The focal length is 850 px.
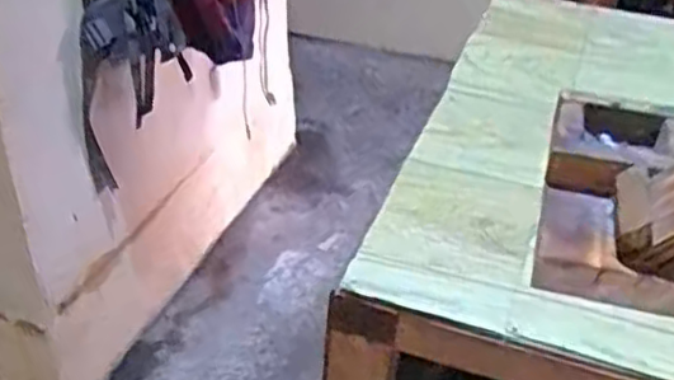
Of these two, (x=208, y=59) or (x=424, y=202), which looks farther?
(x=208, y=59)

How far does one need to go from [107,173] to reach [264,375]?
1.861 ft

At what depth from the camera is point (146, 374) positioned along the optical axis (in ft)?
6.055

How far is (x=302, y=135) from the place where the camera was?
2.496 metres

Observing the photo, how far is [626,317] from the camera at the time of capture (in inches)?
21.95

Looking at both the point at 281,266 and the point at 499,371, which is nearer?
the point at 499,371

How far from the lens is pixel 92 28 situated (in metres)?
1.428

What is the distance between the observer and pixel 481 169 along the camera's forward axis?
0.690 meters

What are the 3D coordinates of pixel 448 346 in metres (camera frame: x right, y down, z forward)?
(0.073, 0.103, 0.559)

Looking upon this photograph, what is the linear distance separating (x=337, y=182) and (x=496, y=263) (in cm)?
187.6

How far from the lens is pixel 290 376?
1.843 m

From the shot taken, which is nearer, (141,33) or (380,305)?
(380,305)

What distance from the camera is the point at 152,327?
1.973 meters

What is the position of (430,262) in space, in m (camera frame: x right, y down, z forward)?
(0.064, 0.050, 0.585)

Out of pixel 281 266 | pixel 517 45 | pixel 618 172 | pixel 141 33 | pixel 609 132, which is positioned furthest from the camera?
pixel 281 266

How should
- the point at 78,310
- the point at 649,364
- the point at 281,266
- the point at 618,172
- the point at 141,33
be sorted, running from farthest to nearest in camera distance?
the point at 281,266 → the point at 78,310 → the point at 141,33 → the point at 618,172 → the point at 649,364

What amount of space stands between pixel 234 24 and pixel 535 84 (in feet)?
2.971

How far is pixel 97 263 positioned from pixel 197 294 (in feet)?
1.279

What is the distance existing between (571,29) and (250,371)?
3.936ft

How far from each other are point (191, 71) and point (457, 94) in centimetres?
95.5

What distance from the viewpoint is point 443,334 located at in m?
0.555

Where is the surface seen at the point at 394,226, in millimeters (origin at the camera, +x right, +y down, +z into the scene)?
(41, 27, 611)

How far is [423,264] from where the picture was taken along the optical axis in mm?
583
